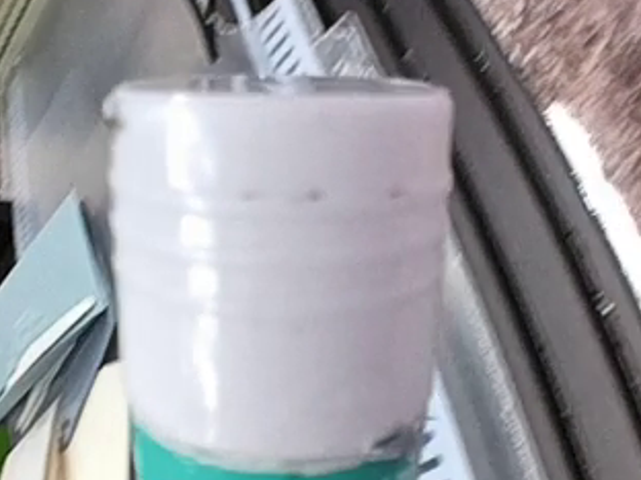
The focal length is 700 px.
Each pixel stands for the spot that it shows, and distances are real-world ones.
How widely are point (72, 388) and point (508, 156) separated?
0.381m

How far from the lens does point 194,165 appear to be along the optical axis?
1.55 inches

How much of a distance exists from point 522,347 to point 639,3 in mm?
138

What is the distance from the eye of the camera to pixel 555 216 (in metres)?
0.255

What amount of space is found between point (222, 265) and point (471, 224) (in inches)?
9.88

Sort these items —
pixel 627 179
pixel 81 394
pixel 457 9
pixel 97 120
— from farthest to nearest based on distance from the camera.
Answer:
pixel 97 120 > pixel 81 394 > pixel 457 9 > pixel 627 179

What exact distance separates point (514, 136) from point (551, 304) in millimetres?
69

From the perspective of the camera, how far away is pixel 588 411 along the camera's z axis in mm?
233

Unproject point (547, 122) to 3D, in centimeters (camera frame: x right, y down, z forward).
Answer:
(8.8, -4.7, 26.3)

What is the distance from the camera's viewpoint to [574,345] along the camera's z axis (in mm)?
241

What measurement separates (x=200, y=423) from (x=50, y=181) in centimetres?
62.1

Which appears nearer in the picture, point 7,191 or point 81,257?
point 81,257

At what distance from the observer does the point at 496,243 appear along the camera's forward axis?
0.894 ft

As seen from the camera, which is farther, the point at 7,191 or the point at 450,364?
the point at 7,191

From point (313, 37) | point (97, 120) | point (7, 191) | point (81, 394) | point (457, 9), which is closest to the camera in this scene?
point (457, 9)

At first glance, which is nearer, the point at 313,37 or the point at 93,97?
the point at 313,37

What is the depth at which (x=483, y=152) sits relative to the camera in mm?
283

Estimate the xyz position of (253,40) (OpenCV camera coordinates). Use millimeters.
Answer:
(-38, -119, 405)

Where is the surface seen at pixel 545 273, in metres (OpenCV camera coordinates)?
(0.084, 0.012, 0.255)

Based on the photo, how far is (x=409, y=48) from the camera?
12.57 inches

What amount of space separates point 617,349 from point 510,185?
77 millimetres

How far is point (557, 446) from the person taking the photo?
0.781 ft

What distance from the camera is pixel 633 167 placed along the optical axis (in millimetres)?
234
